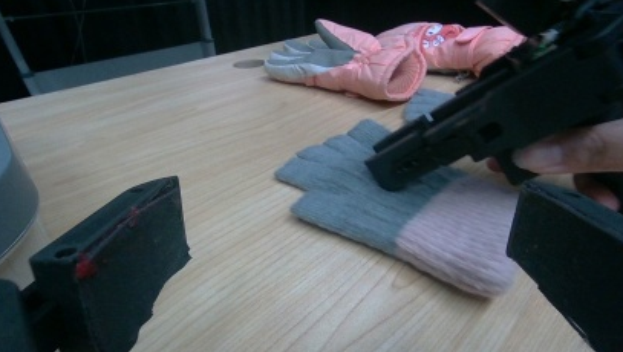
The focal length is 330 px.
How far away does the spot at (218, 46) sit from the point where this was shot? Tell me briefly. Roughly 66.0 inches.
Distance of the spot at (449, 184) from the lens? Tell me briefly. The camera is 8.1 inches from the spot at (449, 184).
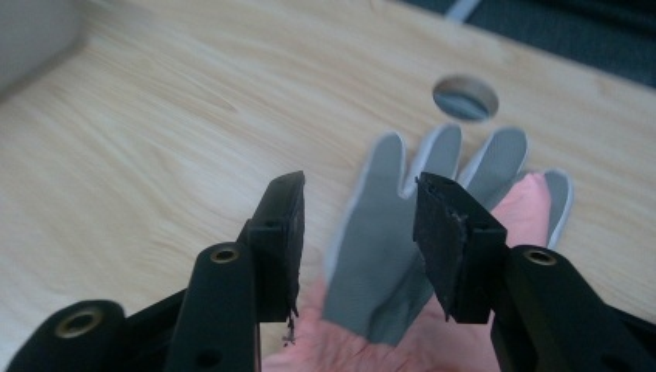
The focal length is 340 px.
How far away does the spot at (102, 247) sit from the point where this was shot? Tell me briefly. Roughly 7.7 inches.
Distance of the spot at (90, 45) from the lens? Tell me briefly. The camera is 11.2 inches from the spot at (90, 45).
